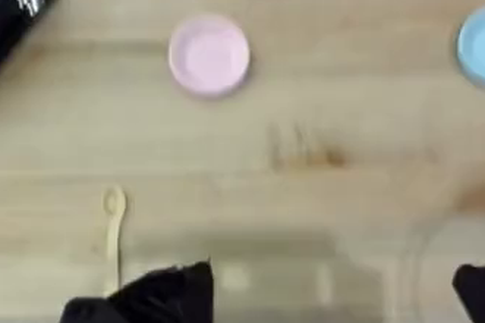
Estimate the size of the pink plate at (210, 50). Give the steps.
Real span ~ 8.1 cm
Edges: (209, 15), (209, 96)
Span in pixels = 96 - 15 = 81 px
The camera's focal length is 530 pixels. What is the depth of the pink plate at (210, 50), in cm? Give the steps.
Distance from the camera = focal length * real span / span in pixels = 530 * 8.1 / 81 = 53.0 cm
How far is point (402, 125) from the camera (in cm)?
52.5
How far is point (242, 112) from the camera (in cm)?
52.9
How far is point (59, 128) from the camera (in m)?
0.53
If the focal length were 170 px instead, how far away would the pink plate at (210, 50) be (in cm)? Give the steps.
Distance from the camera = focal length * real span / span in pixels = 170 * 8.1 / 81 = 17.0 cm
